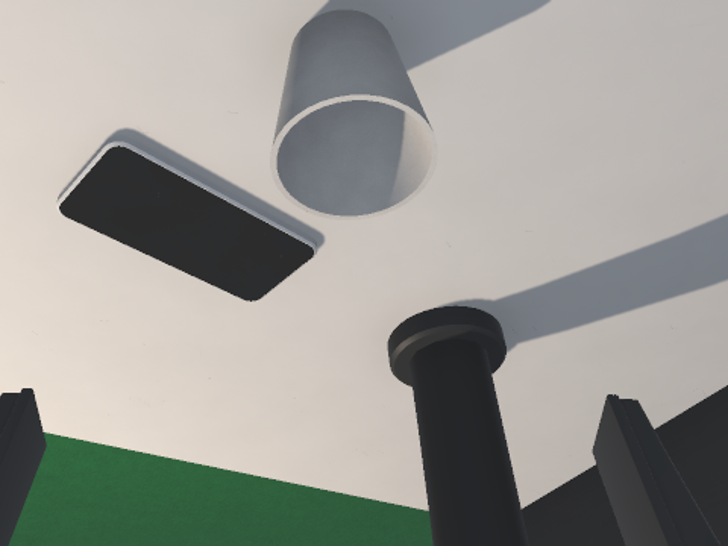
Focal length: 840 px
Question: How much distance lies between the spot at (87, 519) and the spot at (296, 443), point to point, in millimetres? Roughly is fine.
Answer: 1750

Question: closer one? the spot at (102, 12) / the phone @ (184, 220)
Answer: spot at (102, 12)

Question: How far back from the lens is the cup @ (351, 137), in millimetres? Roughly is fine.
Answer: 445

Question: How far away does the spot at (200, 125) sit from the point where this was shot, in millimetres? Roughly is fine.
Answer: 471

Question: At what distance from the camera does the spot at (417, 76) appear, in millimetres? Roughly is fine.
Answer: 459

